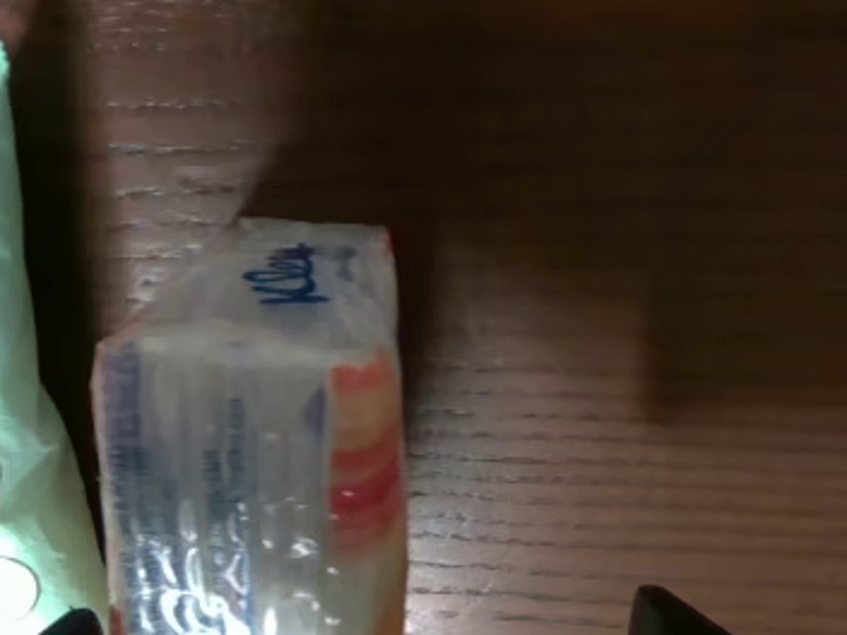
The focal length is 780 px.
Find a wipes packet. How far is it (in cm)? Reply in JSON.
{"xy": [246, 376], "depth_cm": 6.2}
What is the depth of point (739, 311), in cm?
11.1
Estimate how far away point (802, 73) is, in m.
0.099
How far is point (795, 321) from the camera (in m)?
0.111
